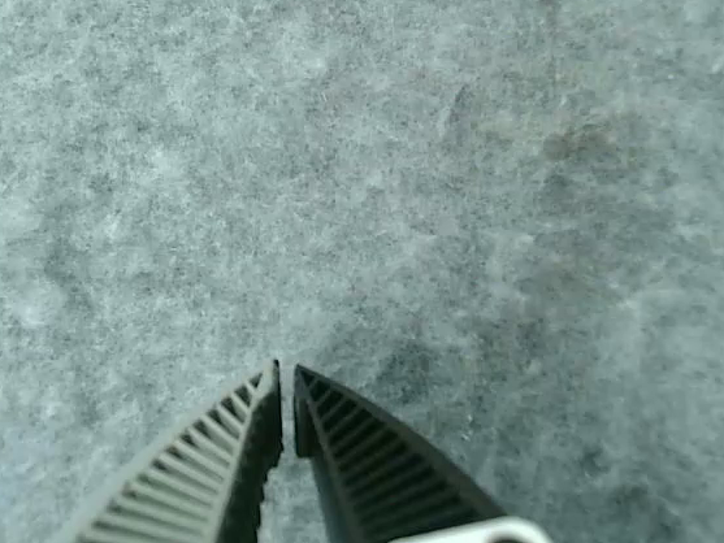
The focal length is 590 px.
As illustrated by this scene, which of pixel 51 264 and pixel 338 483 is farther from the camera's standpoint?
pixel 51 264

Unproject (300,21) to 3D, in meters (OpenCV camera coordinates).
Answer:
(-0.018, -0.072, 0.169)

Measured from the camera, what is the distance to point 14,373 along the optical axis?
0.15 m

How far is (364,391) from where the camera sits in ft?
0.47

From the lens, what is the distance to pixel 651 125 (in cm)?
15.4

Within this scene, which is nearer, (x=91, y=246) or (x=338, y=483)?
(x=338, y=483)

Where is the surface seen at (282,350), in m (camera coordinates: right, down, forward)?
(-0.020, 0.020, 0.145)

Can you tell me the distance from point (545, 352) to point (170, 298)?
0.09m

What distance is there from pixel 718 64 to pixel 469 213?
76 millimetres

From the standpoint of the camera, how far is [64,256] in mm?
154

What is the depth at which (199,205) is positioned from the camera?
156mm

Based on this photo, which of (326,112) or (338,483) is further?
(326,112)

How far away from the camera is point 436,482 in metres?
0.09

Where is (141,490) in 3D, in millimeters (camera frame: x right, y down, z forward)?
(-33, 33, 87)

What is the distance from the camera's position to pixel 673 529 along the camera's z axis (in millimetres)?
131

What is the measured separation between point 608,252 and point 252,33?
114 mm

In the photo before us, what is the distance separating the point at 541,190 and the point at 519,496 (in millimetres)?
75

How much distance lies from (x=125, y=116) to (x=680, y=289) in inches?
5.97

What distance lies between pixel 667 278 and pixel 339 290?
0.260 ft

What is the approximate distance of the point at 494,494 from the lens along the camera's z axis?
5.28 inches

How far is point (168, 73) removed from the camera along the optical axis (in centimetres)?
16.6
